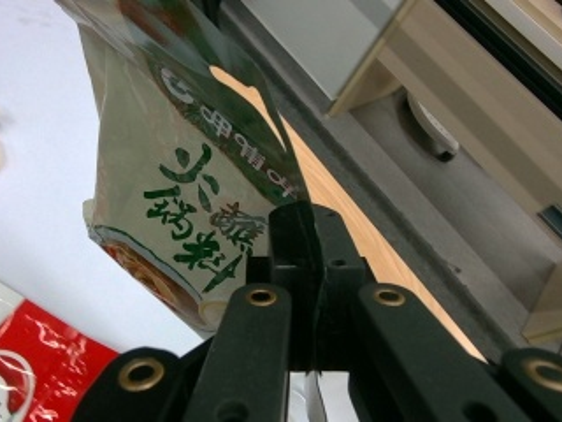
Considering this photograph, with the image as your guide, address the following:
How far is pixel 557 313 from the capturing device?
1377mm

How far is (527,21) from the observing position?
1081 mm

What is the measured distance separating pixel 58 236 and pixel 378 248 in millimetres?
375

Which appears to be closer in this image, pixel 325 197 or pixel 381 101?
pixel 325 197

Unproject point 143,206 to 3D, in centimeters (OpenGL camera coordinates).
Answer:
(-5.7, 0.2, -15.5)

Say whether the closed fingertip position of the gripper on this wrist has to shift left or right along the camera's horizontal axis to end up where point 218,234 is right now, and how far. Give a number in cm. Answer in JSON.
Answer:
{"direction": "left", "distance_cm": 2.9}

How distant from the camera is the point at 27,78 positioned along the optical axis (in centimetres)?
39.9

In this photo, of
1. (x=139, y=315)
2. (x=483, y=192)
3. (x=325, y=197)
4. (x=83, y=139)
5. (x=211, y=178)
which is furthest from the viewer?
(x=483, y=192)

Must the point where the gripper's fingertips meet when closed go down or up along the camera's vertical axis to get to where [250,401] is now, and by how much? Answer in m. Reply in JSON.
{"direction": "down", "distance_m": 0.017}

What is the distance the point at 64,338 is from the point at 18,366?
33mm

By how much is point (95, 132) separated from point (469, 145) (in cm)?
126.9

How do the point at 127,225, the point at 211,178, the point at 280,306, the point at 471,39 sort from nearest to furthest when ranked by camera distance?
1. the point at 280,306
2. the point at 211,178
3. the point at 127,225
4. the point at 471,39

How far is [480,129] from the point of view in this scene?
1287 millimetres

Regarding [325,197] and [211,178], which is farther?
[325,197]

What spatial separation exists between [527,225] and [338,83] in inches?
45.32

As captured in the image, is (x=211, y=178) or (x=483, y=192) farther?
(x=483, y=192)

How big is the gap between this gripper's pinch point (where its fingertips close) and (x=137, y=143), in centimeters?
6.4

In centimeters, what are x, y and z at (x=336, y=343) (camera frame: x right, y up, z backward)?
(1.1, -2.7, -7.8)

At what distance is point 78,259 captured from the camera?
32.5 cm

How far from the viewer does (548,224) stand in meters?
1.25

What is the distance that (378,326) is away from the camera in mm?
62

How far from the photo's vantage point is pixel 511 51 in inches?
35.68

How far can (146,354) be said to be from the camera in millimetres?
58

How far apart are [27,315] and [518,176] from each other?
1383mm

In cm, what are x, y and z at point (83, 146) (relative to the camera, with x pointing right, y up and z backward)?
(-20.3, 6.6, -38.4)

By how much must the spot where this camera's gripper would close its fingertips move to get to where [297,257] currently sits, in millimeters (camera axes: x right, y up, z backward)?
(-1, -4, 29)

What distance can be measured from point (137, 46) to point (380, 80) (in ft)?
5.74
